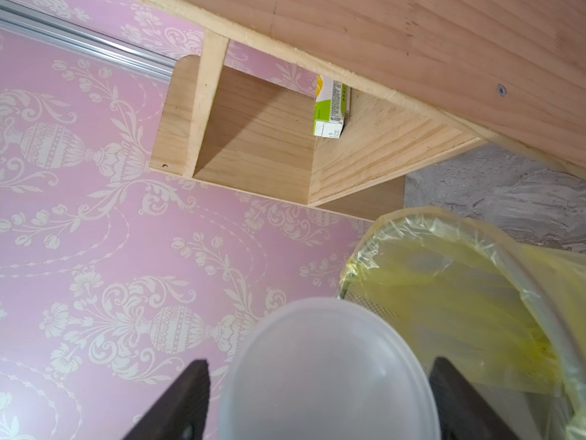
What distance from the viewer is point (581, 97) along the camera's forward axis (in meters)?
0.283

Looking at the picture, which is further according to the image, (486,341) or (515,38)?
(486,341)

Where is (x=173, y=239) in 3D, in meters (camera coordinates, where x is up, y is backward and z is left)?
(-0.033, -0.685, 0.239)

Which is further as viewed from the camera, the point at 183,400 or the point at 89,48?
the point at 89,48

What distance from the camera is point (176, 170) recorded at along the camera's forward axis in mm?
530

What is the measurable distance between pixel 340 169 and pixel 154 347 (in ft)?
1.550

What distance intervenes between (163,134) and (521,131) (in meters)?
0.489

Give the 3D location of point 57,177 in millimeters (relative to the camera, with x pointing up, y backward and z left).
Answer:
(77, -627, 433)

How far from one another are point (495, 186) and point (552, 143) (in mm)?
224

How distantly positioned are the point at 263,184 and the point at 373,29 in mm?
388

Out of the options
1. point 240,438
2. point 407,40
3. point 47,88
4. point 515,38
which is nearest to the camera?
point 240,438

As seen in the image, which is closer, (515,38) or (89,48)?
(515,38)

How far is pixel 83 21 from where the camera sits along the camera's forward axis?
62.6 centimetres

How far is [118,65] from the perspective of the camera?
68.4 cm

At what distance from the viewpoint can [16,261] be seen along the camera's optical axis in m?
0.594

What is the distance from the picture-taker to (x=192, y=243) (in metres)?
0.697

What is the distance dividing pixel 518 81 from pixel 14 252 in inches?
29.97

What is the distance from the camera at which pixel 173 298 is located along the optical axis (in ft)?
2.207

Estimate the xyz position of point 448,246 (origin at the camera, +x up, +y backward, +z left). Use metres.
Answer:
(-0.017, -0.224, -0.110)

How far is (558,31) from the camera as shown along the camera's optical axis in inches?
11.13

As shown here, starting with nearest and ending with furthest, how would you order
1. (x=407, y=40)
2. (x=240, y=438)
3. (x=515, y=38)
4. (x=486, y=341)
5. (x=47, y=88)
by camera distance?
(x=240, y=438)
(x=407, y=40)
(x=515, y=38)
(x=486, y=341)
(x=47, y=88)

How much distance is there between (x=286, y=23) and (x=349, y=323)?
16.3 centimetres

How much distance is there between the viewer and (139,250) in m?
0.662
